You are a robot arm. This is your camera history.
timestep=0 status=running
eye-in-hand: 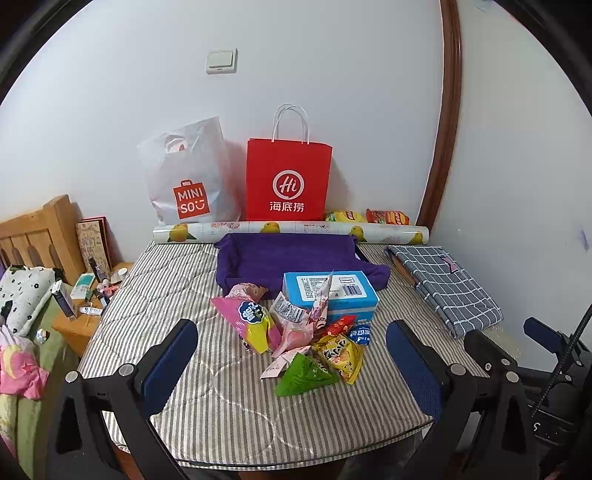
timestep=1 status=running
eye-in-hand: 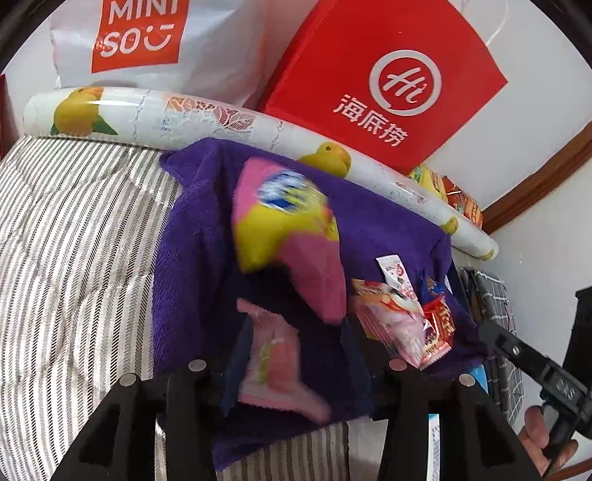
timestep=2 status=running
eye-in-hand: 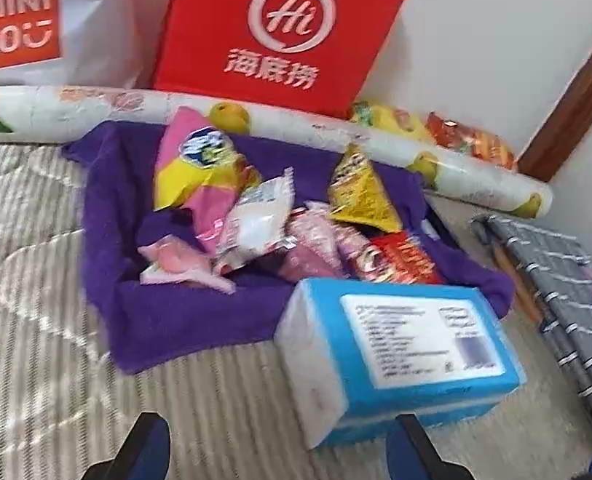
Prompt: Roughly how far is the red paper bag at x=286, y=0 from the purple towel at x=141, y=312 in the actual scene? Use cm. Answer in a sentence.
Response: The distance is about 33 centimeters.

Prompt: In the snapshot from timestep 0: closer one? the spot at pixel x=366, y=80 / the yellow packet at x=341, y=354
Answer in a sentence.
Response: The yellow packet at x=341, y=354 is closer.

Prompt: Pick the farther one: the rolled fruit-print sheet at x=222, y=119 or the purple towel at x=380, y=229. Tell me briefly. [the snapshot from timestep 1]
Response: Farther: the purple towel

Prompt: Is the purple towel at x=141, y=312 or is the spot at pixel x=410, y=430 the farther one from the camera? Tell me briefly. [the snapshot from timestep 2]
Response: Looks like the purple towel at x=141, y=312.

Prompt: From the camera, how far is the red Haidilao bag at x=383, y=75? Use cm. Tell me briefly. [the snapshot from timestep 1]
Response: Close to 19 centimeters.

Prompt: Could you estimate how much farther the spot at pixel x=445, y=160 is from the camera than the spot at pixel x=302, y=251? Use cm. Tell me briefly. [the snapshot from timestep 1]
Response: 29 centimeters farther.

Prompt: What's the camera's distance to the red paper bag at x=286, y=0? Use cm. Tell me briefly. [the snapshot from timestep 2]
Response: Maybe 40 centimeters.

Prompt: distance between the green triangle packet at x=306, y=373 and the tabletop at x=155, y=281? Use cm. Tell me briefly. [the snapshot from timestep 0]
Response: roughly 38 centimeters

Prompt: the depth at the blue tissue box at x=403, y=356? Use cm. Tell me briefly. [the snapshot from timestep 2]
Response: Somewhere near 25 centimeters.

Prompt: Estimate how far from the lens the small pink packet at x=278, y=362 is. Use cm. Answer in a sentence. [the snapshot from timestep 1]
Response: That's 11 centimeters.

